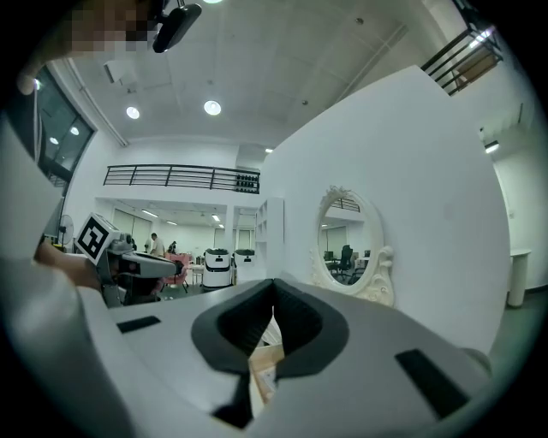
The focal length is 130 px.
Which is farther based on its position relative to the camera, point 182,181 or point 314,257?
point 182,181

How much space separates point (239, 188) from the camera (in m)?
3.932

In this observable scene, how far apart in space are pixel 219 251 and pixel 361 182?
290.6cm

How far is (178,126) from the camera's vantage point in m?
3.371

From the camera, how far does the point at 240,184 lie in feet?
12.961

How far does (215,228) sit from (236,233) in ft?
3.446

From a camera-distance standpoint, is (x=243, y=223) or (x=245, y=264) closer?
(x=245, y=264)

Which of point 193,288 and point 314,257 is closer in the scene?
point 314,257

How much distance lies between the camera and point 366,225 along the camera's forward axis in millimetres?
605

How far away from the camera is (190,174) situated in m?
3.508

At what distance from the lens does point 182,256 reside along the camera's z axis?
2.906 metres

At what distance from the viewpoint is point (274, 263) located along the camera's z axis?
1.656 metres

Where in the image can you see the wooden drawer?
(266, 364)

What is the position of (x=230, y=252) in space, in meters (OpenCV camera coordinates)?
(-1.140, 0.944, 3.283)

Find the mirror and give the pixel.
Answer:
(347, 240)

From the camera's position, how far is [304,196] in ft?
4.300

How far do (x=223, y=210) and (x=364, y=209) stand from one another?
4.133 m

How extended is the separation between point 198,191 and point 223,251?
1990 mm

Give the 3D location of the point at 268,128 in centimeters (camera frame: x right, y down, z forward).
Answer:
(-18.9, -336.7, 431.1)
